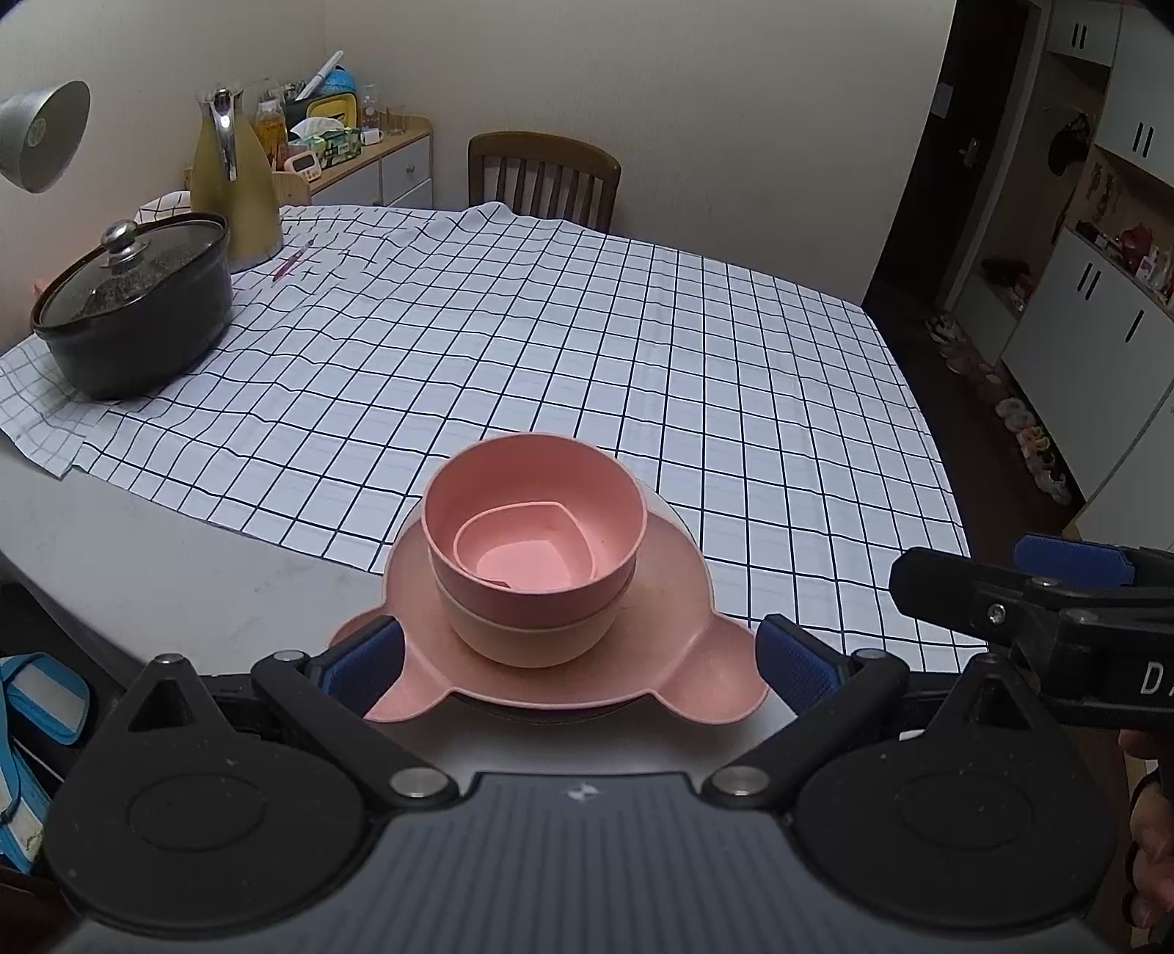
- the pink bowl at pixel (x=515, y=468) width across (millimeters): 111
